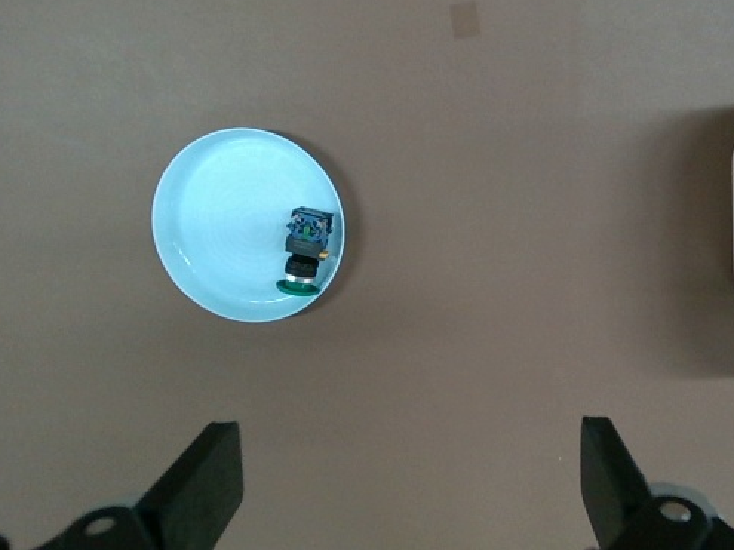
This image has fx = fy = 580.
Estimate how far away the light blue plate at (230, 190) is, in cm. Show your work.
Actual size ≈ 18.6 cm
Edges: (151, 225), (344, 225)
Size in pixels = 344 - 151 = 193 px
Distance from the camera = focal length × actual size / size in pixels = 580 × 18.6 / 193 = 55.9 cm
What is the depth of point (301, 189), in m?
0.544
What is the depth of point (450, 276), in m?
0.551
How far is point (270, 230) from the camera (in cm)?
55.3
